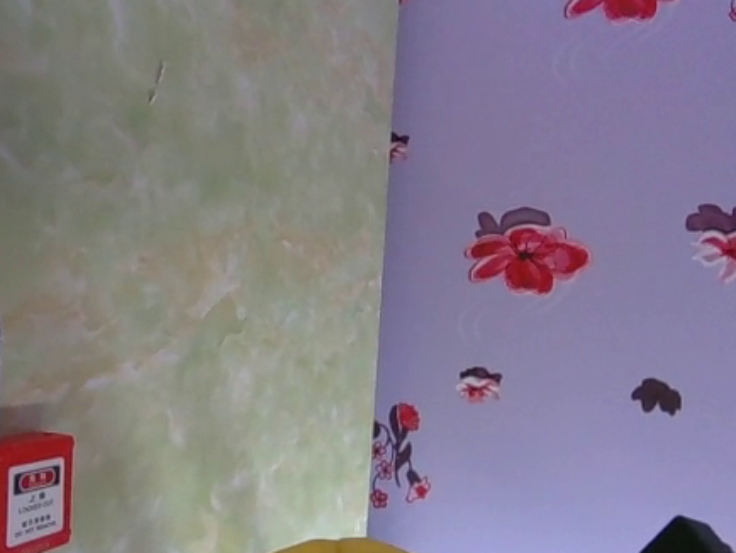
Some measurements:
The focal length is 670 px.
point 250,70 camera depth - 43 cm
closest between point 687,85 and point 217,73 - point 217,73
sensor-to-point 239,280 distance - 43 cm
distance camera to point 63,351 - 29 cm
